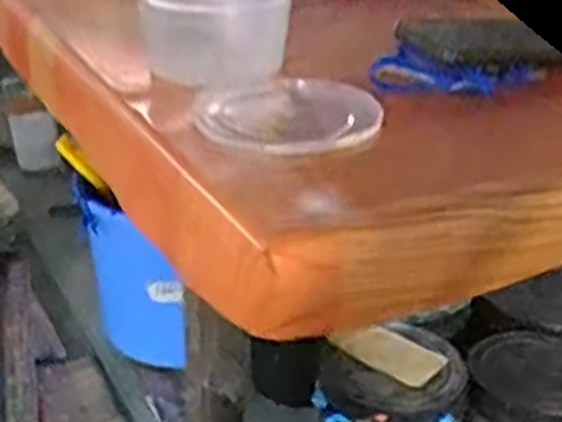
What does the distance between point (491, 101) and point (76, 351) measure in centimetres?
58.6

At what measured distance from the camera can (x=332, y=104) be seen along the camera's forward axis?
61.4cm

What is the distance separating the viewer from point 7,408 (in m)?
0.925

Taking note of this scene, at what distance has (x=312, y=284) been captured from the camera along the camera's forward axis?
447 millimetres

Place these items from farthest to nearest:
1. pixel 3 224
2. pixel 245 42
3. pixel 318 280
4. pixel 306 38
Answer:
1. pixel 3 224
2. pixel 306 38
3. pixel 245 42
4. pixel 318 280

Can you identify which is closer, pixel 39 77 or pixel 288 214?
pixel 288 214

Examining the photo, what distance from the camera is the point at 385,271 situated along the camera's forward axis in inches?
18.71

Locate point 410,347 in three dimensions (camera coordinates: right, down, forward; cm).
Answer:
(10.0, 10.7, 73.7)

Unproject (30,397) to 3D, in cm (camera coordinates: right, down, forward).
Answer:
(-26.4, 19.8, 95.0)

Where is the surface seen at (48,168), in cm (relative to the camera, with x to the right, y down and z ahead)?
(-36.6, -6.8, 143.3)

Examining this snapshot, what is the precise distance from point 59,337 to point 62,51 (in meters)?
0.475

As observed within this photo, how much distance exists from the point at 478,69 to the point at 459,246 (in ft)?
0.705

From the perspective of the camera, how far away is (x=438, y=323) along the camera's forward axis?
816mm

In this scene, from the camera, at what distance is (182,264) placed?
54.1cm

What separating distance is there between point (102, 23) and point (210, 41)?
0.284m

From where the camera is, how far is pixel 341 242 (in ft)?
1.477

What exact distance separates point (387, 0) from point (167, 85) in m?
0.322

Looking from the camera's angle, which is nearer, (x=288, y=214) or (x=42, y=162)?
(x=288, y=214)

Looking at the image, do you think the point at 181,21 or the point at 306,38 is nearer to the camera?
the point at 181,21

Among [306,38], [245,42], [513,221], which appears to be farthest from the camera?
[306,38]

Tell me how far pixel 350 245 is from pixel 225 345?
0.494 feet

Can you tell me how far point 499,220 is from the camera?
0.503m

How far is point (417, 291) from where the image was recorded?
49.7 cm
